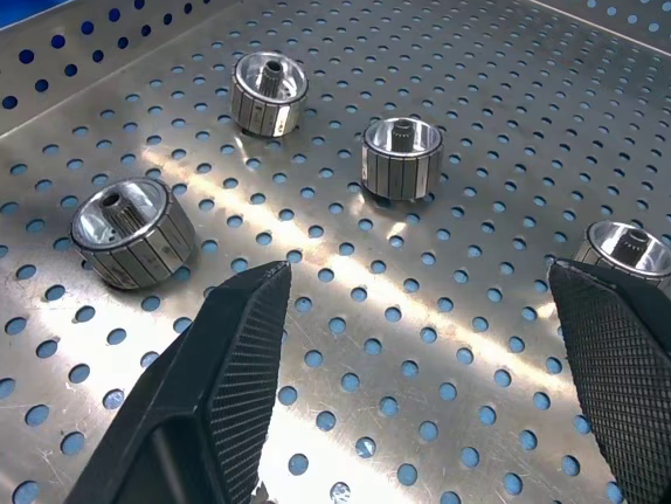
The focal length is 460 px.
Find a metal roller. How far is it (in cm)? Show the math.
Position in the image: (131, 229)
Endpoints: (103, 188), (163, 279)
Size in pixels = sqrt((163 - 103)**2 + (279 - 188)**2) = 109 px
True size ~ 4.5 cm
Depth = focal length * true size / size in pixels = 460 * 4.5 / 109 = 19.0 cm
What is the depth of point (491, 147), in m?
0.271
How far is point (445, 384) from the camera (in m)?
0.185
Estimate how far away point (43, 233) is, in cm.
19.9
